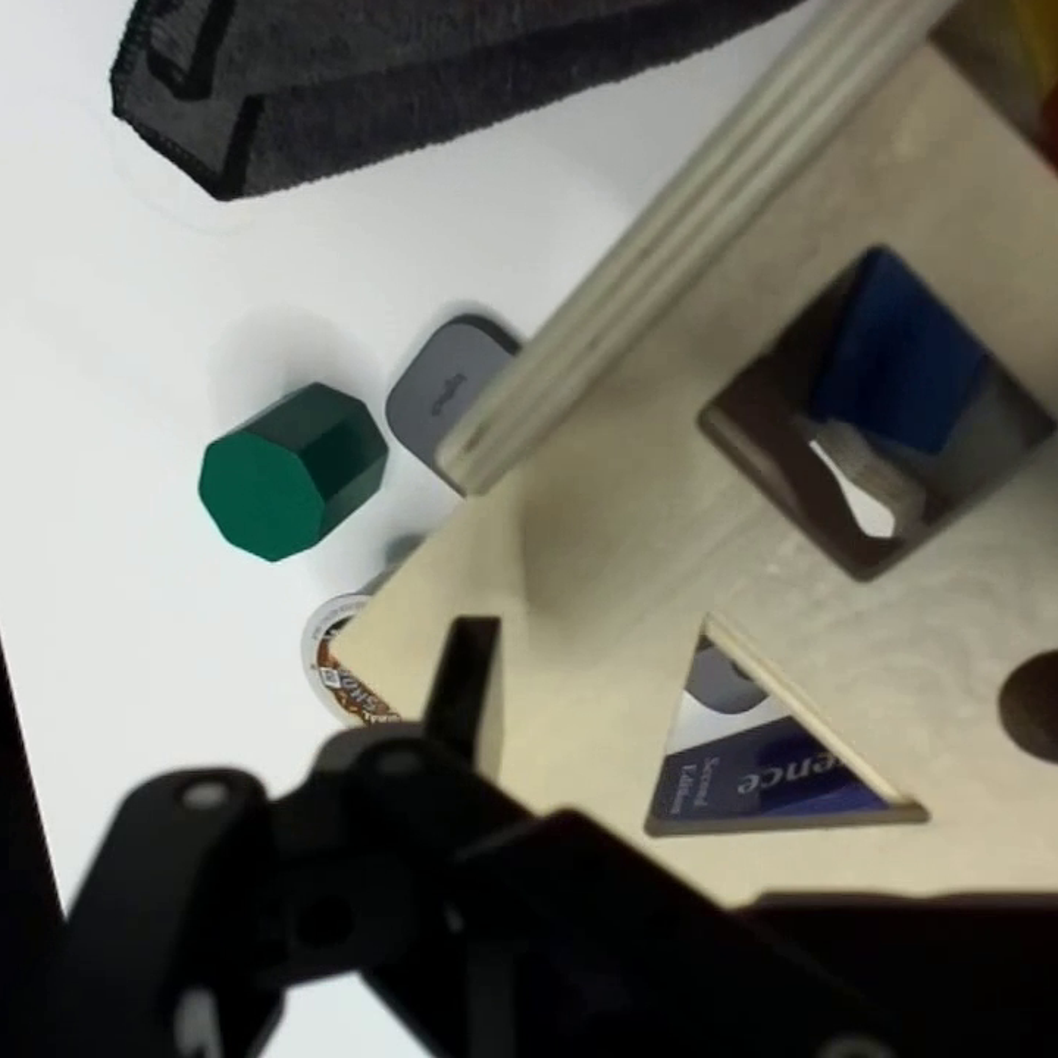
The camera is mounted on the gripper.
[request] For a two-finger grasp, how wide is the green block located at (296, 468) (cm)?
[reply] Roughly 3.7 centimeters.
